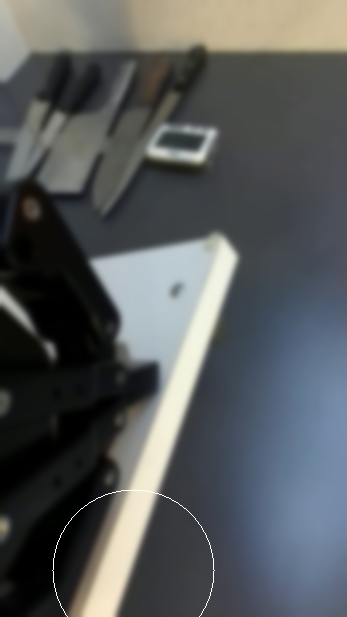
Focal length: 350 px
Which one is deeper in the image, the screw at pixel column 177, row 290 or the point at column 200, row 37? the point at column 200, row 37
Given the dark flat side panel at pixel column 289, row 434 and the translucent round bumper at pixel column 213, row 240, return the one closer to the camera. the translucent round bumper
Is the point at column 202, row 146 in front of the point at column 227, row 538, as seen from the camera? no
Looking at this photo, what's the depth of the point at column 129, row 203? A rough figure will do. 44 cm
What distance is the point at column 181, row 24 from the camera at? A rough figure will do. 56 cm
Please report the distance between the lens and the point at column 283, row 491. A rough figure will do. 27 cm
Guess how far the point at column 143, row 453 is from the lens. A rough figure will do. 15 cm
